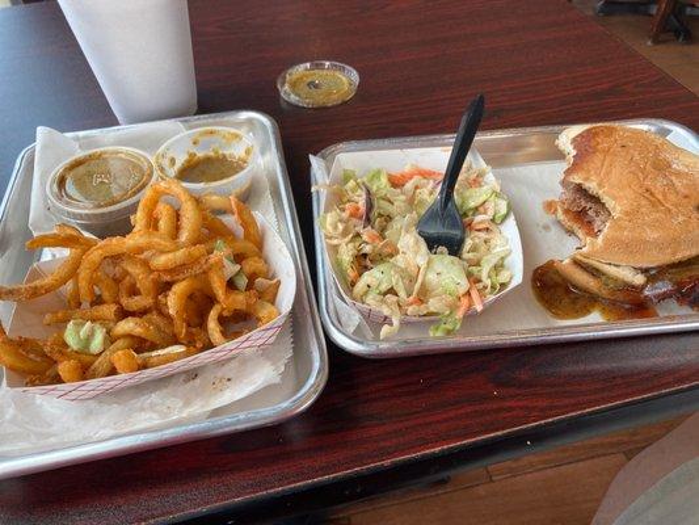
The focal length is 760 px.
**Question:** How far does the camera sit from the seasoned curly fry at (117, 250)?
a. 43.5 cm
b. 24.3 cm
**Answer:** a

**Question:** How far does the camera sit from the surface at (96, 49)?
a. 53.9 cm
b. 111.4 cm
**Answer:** a

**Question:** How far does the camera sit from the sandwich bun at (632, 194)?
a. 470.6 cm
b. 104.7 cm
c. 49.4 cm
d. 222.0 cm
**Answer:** c

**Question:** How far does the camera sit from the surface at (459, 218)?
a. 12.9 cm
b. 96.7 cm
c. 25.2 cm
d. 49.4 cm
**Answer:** d

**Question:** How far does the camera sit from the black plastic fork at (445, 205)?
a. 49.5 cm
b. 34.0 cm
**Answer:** a

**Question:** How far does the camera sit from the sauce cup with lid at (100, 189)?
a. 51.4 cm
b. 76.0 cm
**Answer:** a

